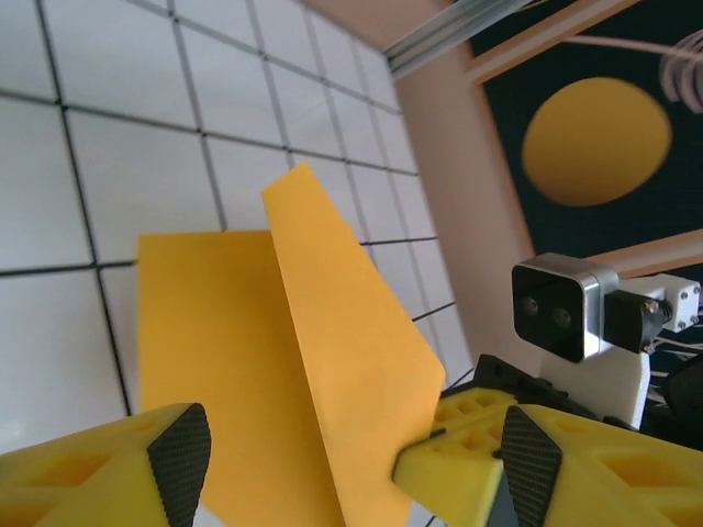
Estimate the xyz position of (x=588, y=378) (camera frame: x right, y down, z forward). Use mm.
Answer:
(112, 53, 202)

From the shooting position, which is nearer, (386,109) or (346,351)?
(346,351)

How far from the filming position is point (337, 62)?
1.802 feet

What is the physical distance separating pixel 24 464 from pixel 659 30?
2.487 feet

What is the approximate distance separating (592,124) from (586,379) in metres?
0.537

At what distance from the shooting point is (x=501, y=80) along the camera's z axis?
67.3 cm

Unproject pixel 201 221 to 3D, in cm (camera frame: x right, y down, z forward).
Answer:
(-10.8, -3.3, 31.7)

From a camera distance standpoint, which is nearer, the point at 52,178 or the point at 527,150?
the point at 52,178

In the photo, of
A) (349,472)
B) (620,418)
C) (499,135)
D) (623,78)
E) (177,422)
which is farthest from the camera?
(499,135)

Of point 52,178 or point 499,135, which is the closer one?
point 52,178

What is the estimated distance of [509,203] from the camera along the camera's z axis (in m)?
0.676

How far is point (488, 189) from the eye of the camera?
0.692 meters

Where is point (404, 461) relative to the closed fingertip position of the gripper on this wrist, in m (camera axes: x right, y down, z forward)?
(0.020, 0.042, 0.075)

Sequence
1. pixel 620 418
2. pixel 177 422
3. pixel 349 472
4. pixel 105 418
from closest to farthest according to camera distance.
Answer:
1. pixel 177 422
2. pixel 349 472
3. pixel 620 418
4. pixel 105 418

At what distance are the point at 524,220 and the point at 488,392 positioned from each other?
0.521 m

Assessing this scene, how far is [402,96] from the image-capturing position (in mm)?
763

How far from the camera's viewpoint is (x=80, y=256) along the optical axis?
0.244 metres

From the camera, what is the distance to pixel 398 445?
6.66 inches

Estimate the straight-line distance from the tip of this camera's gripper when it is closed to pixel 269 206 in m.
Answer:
0.076

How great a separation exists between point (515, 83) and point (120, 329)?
2.128 ft

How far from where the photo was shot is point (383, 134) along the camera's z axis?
60.6cm

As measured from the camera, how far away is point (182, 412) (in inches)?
3.30

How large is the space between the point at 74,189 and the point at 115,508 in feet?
0.791

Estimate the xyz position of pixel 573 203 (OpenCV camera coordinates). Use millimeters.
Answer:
(328, -91, 631)

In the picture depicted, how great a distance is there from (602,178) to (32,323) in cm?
66.7

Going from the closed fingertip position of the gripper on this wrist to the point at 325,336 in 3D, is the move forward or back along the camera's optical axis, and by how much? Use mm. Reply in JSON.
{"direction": "forward", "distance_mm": 58}

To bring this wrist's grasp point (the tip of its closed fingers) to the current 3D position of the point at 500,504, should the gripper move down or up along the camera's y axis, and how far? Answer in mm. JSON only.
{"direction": "down", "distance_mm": 55}
